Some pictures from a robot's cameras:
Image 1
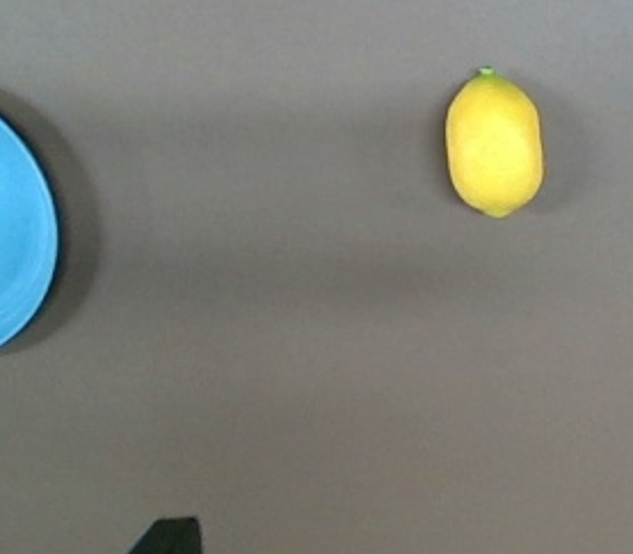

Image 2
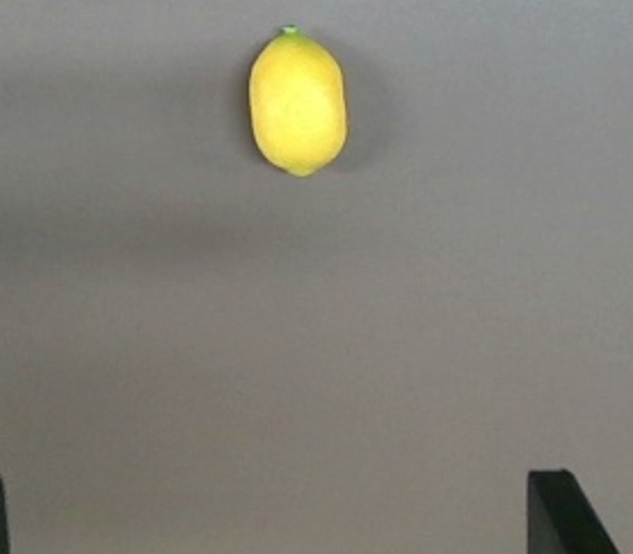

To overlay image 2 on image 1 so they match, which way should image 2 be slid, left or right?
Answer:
right
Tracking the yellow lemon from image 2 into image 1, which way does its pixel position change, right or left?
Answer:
right
